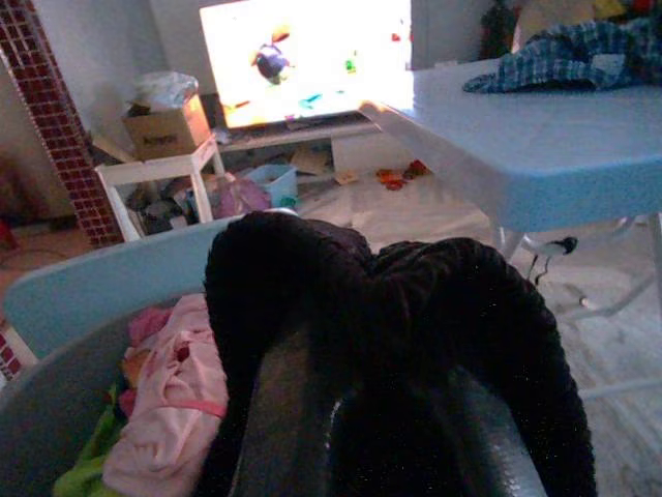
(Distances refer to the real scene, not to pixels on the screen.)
Distance from pixel (519, 371) to pixel (474, 129)?
=> ~40.1 cm.
what depth is pixel (438, 163) at
=> ~42.5 cm.
Which is closer: pixel (474, 129), pixel (164, 396)?
=> Pixel (164, 396).
How far from the camera would you say pixel (519, 371) is?
=> ~7.9 cm.
